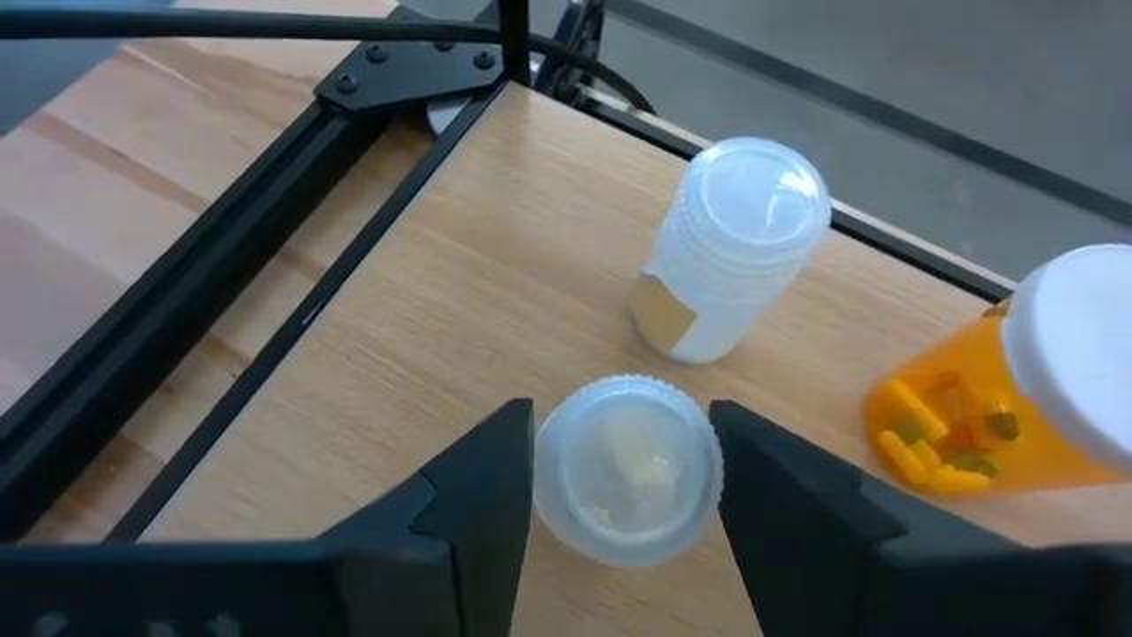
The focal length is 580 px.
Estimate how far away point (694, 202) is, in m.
0.118
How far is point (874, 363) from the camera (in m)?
0.172
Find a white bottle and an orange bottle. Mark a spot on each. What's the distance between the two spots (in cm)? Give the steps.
White bottle: at (628, 469), depth ≈ 10.0 cm
Orange bottle: at (1009, 395), depth ≈ 11.2 cm
Offset across the image ≈ 7.7 cm
Depth offset = 11.2 - 10.0 = 1.2 cm
Total distance = √(offset across the image² + depth offset²) = √(7.7² + 1.2²) = 7.8 cm
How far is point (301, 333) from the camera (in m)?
0.166
